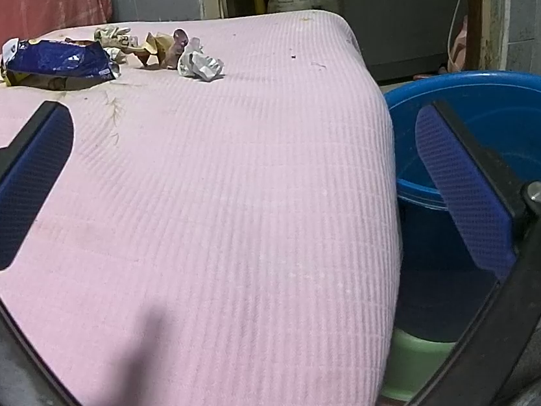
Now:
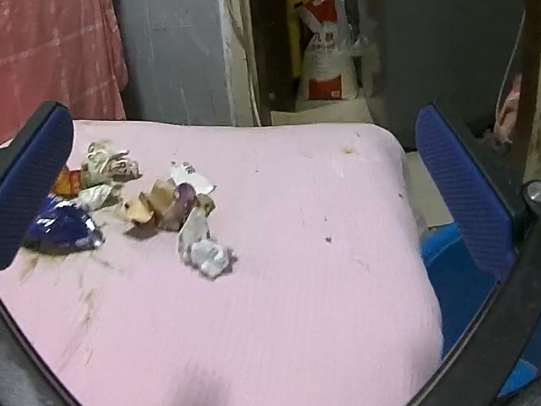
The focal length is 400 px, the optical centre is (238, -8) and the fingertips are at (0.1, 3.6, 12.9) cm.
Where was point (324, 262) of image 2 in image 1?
[293, 68]
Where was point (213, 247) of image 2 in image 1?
[208, 56]
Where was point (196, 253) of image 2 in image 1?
[196, 58]
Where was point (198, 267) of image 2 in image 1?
[198, 73]
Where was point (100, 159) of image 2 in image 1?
[108, 31]
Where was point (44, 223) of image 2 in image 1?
[70, 60]
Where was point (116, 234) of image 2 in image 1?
[130, 69]
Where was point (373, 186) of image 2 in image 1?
[327, 35]
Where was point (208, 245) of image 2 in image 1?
[204, 55]
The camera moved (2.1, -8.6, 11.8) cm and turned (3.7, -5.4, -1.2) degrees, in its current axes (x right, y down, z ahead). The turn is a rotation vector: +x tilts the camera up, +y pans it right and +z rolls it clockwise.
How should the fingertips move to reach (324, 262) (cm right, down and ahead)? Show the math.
In image 1: (293, 68)
Lens distortion: too large to triangulate
Estimated depth ~ 21.1 cm
Right of the camera ~ 5.6 cm
Down from the camera ~ 17.5 cm
Offset = (right, down, depth) - fingertips = (5.6, 17.5, 21.1) - (0.1, 3.6, 12.9) = (5.5, 13.9, 8.2) cm
Is that point where the fingertips would close? no
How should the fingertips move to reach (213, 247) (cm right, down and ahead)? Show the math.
In image 1: (208, 56)
Lens distortion: too large to triangulate
Estimated depth ~ 21.8 cm
Right of the camera ~ -1.6 cm
Down from the camera ~ 16.3 cm
Offset = (right, down, depth) - fingertips = (-1.6, 16.3, 21.8) - (0.1, 3.6, 12.9) = (-1.7, 12.7, 8.9) cm
Is that point where the fingertips would close? no
